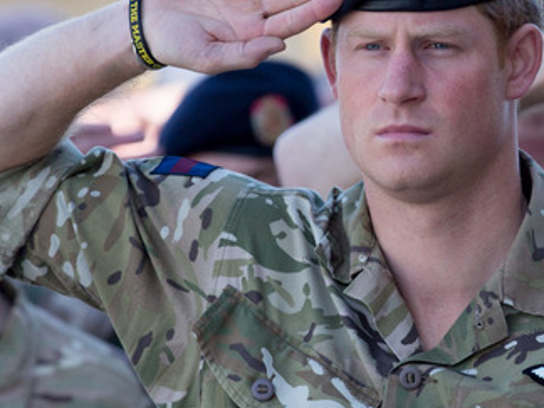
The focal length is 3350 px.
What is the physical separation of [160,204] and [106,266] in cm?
20

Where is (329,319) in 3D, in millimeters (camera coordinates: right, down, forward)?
(107, 214, 6195)

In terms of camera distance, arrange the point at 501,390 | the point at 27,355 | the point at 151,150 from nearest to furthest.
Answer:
the point at 501,390 → the point at 27,355 → the point at 151,150

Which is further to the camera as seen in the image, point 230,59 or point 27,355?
point 27,355

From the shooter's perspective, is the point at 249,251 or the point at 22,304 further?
the point at 22,304

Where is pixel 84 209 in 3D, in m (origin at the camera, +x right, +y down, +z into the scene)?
(-0.34, 0.01, 6.17)

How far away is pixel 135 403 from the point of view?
893 cm

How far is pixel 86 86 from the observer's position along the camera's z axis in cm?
609

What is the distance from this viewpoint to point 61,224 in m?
6.15

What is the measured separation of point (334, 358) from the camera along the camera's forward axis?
6112mm

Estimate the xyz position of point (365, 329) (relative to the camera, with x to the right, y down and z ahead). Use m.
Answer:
(0.17, 0.23, 6.18)

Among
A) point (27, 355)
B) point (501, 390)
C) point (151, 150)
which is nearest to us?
point (501, 390)

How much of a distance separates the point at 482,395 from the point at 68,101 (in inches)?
36.2

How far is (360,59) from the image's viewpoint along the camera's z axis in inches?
240

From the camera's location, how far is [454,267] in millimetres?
6295

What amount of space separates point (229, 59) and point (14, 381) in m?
2.95

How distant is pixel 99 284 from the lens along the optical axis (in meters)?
6.19

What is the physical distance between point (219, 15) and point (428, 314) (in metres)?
0.68

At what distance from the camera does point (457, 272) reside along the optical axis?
6287 mm

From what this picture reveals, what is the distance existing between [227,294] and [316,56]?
32.1 m

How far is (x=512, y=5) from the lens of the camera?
6.24 m

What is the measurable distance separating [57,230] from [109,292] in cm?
16

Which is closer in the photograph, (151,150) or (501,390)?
(501,390)
